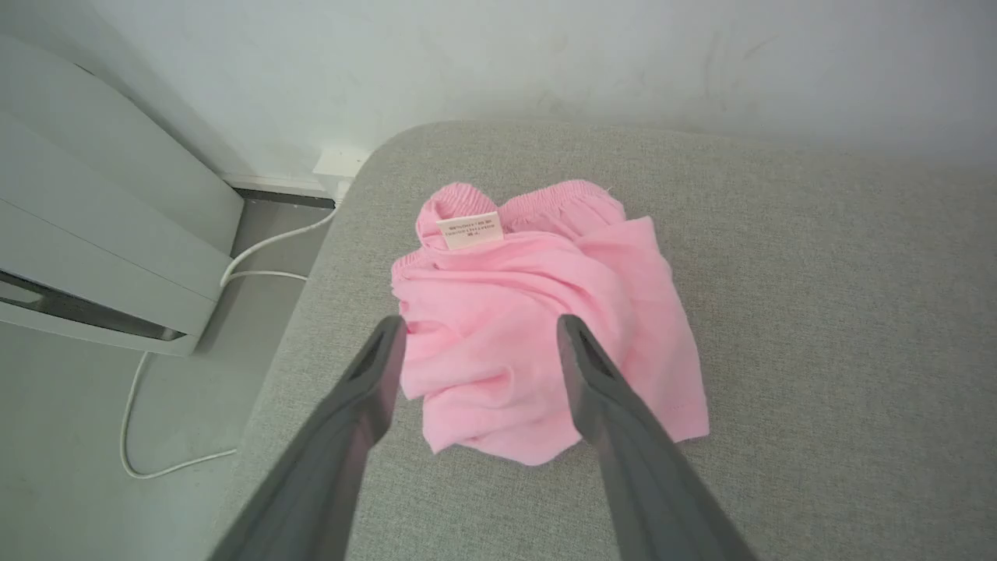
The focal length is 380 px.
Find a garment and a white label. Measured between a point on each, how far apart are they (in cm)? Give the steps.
Garment: pixel (576, 263), depth ≈ 16.5 cm
White label: pixel (469, 231), depth ≈ 17.8 cm
Offset across the image ≈ 5.0 cm
Depth offset = 17.8 - 16.5 = 1.3 cm
Straight-line distance = √(offset across the image² + depth offset²) = √(5.0² + 1.3²) = 5.2 cm
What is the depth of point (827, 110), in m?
0.358
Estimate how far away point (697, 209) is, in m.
0.263
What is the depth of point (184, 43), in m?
0.480
